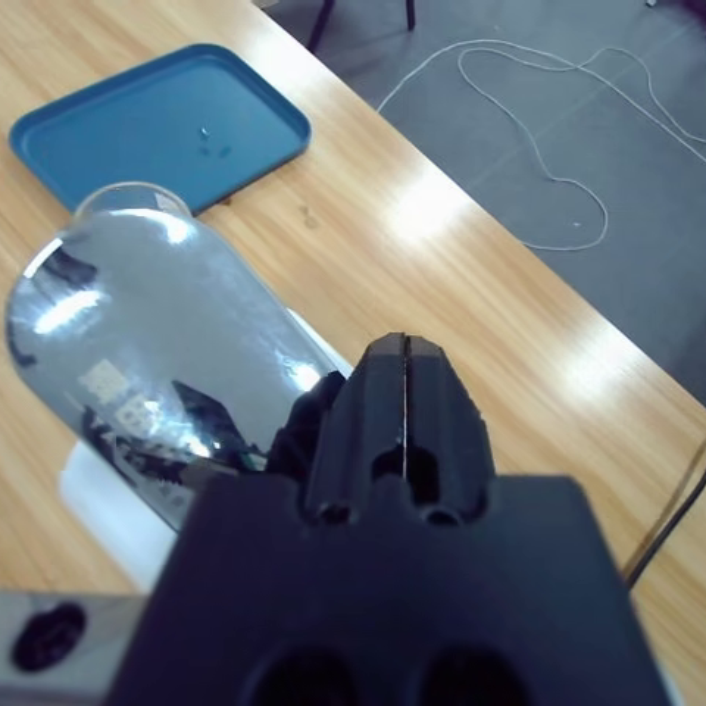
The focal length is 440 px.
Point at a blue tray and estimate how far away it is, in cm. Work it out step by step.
Pixel: (190, 121)
Edge pixels: (50, 189), (277, 91)
Apparent size = sqrt((277 - 50)^2 + (189 - 91)^2) = 247 px
Real size: about 23.8 cm
Distance = focal length * real size / apparent size = 440 * 23.8 / 247 = 42.4 cm
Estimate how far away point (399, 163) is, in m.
0.475
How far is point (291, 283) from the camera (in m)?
0.392
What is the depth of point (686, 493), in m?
0.404
